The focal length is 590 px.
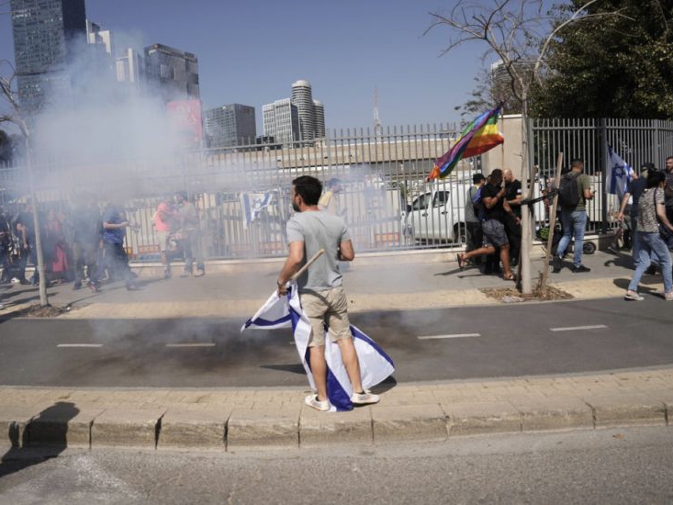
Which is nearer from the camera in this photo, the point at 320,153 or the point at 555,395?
the point at 555,395

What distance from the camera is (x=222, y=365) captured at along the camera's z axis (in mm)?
5752

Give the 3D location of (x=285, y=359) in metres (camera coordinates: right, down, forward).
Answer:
(-0.51, 1.06, 5.87)

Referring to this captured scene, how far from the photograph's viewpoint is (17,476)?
3.80 metres

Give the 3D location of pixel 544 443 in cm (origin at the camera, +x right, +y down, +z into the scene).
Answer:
(138, 127, 389)

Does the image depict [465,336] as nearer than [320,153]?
Yes

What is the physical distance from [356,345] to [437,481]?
1367 millimetres

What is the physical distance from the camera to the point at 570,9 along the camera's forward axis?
17393 mm

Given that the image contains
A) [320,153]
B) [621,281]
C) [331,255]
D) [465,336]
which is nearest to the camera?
[331,255]

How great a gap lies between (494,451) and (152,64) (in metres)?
6.86

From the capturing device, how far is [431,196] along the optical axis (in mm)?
11808

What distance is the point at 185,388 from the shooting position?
16.7 ft

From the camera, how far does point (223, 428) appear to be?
13.5 ft

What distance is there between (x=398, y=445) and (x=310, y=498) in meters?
0.89

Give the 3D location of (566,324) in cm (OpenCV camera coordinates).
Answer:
(264, 82, 670)

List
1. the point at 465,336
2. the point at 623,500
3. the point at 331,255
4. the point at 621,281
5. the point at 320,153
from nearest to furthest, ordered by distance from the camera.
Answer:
the point at 623,500
the point at 331,255
the point at 465,336
the point at 621,281
the point at 320,153

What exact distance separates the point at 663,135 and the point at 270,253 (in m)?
8.94

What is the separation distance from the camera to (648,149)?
1241cm

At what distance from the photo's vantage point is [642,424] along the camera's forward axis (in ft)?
13.4

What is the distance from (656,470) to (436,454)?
1.29 metres

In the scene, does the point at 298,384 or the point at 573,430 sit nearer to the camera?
the point at 573,430

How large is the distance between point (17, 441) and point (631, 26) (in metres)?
17.4

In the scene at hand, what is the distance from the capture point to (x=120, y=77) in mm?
8416
